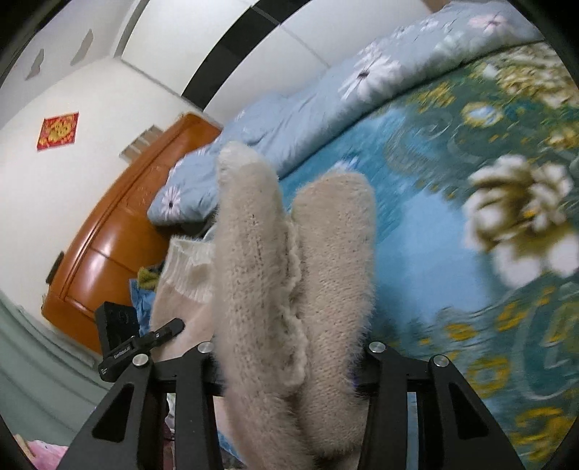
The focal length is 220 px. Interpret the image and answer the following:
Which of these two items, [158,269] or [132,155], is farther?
[132,155]

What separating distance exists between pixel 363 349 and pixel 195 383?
6.4 centimetres

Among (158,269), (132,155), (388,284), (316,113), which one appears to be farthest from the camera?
(132,155)

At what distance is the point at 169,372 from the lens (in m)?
0.067

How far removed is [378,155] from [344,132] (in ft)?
0.659

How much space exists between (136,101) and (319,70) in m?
1.423

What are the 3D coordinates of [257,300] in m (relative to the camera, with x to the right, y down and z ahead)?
(-0.011, 0.018, 0.077)

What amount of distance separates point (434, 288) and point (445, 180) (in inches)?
5.40

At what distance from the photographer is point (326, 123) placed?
1.642 ft

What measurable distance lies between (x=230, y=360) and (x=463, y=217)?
0.238 meters

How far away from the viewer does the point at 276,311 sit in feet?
0.260

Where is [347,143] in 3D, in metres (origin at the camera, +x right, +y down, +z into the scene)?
(0.135, -0.239, 0.453)

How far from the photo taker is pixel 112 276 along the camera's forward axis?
0.770 meters

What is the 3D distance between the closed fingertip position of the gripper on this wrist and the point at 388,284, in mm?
139

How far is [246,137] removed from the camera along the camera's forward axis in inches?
37.52

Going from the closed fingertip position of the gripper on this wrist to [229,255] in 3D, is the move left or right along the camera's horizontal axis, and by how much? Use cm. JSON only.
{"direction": "left", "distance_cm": 2.3}

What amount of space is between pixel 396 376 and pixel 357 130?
52.3cm

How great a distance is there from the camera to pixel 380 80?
1.211 feet

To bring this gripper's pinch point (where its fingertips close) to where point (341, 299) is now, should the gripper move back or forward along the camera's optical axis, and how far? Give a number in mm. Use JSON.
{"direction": "back", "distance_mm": 44}

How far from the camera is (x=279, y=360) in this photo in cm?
7.3

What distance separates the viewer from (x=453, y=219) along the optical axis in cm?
18.6

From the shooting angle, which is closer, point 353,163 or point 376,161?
point 376,161

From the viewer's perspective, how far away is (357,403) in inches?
2.64

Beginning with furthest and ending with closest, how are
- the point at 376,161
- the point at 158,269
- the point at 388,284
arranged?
the point at 158,269
the point at 376,161
the point at 388,284

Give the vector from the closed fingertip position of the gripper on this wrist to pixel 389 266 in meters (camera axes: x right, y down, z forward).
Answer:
(0.111, -0.017, 0.100)

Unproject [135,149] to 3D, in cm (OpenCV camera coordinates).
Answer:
(-101.0, -66.0, 111.9)

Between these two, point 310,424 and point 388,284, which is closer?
point 310,424
